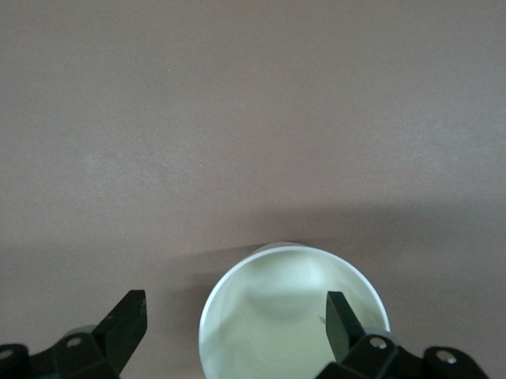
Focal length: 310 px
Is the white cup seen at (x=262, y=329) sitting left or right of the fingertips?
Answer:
I'm going with right.
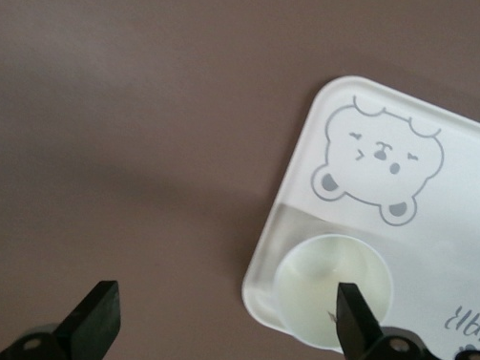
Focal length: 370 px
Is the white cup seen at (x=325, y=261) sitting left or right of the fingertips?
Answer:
I'm going with right.
